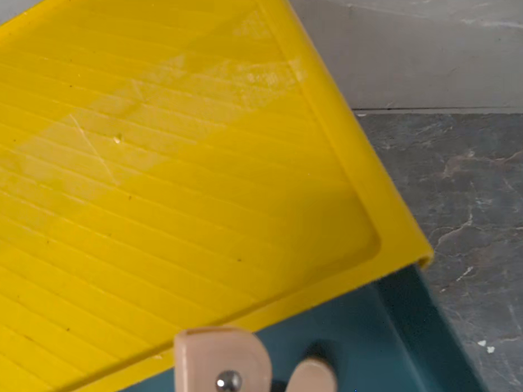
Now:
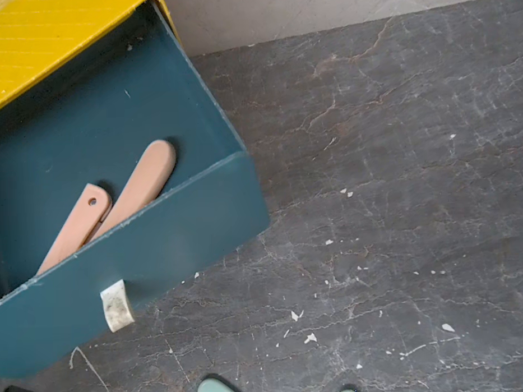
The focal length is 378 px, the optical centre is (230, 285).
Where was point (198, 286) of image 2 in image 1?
out of view
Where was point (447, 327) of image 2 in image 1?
out of view
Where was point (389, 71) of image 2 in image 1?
out of view
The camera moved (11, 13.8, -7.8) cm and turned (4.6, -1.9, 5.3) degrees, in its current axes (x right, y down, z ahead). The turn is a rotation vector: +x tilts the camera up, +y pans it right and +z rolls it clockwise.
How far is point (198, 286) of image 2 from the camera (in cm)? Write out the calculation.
Match in image 1: out of view, so can't triangulate
Estimated depth ≈ 39.2 cm
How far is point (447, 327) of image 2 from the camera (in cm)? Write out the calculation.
Match in image 1: out of view, so can't triangulate
Estimated depth ≈ 31.5 cm
